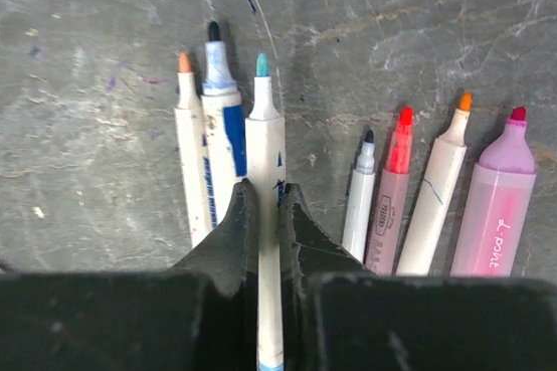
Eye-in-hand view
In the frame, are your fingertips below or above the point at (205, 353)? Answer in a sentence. In the frame, the fingertips are above the point at (205, 353).
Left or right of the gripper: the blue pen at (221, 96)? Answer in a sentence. To line up with the blue pen at (221, 96), the gripper must shift left.
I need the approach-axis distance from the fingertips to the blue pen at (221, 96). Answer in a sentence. The blue pen at (221, 96) lies ahead of the gripper tips, along the gripper axis, by 3.4 centimetres.
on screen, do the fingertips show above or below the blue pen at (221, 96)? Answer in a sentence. The fingertips appear below the blue pen at (221, 96) in the image.
